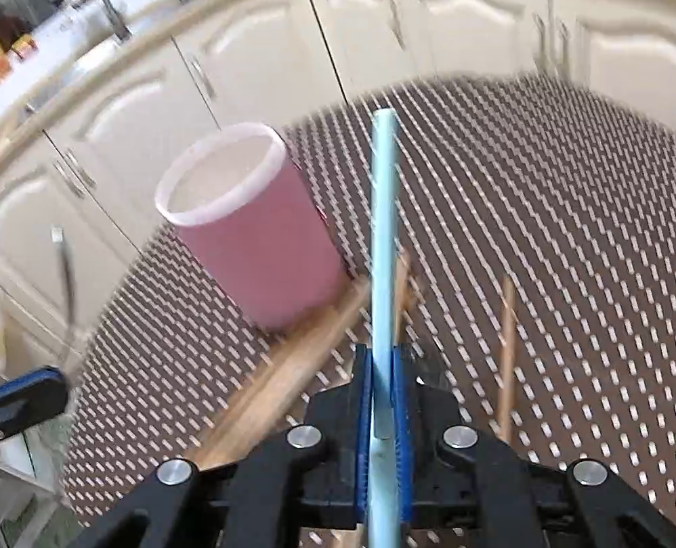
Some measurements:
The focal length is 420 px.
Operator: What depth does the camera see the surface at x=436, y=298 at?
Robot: 25.5 cm.
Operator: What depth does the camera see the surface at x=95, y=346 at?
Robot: 33.3 cm.
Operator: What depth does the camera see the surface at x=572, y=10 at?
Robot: 49.6 cm.
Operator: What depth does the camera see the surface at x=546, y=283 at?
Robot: 23.3 cm.
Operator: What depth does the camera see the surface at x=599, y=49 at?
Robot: 50.7 cm.
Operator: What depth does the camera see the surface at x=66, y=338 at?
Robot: 123.9 cm.
